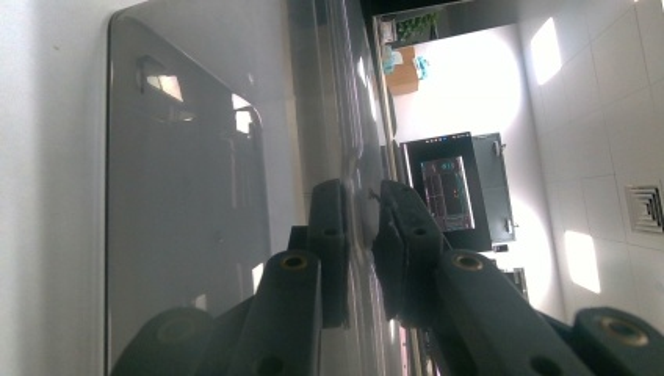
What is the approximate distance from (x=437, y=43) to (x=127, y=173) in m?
4.322

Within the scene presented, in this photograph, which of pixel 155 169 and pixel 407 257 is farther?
pixel 155 169

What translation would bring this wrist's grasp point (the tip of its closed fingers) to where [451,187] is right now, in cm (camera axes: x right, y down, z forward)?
(59.2, -0.6, 158.5)

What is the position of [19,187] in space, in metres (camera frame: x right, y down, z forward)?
(-0.104, 0.000, 0.113)

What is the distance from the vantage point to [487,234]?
162.5 cm

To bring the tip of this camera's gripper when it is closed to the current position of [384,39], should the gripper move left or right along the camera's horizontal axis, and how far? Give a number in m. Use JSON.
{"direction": "right", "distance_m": 0.278}

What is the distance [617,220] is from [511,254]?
1.104m

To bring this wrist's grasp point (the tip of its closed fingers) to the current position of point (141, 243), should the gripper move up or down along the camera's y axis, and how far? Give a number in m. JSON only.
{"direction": "down", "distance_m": 0.020}

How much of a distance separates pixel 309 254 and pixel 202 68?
201 mm

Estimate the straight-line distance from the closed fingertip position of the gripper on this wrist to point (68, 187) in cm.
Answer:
11.1

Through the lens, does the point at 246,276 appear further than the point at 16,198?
Yes

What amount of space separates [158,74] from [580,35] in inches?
146.88

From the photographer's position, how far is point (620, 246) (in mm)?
2839

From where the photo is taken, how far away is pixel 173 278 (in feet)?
0.572

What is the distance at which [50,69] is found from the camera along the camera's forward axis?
12.9 centimetres

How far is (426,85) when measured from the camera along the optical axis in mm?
3923

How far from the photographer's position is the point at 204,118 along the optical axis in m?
0.224

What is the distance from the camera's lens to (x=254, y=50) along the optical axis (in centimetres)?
32.0

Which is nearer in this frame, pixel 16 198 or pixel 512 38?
pixel 16 198

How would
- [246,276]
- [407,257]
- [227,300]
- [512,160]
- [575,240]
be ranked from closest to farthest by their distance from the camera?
[407,257]
[227,300]
[246,276]
[575,240]
[512,160]

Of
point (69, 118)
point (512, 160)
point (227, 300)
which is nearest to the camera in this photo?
point (69, 118)

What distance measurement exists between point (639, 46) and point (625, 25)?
0.205 meters

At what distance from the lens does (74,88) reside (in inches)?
5.39

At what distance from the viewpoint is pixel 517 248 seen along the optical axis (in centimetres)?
372.7

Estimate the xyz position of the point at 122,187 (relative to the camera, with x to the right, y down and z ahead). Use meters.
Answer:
(-0.093, 0.000, 0.150)

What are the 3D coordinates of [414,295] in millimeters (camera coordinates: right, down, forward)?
(19, 25, 77)

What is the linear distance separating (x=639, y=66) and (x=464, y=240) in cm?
204.5
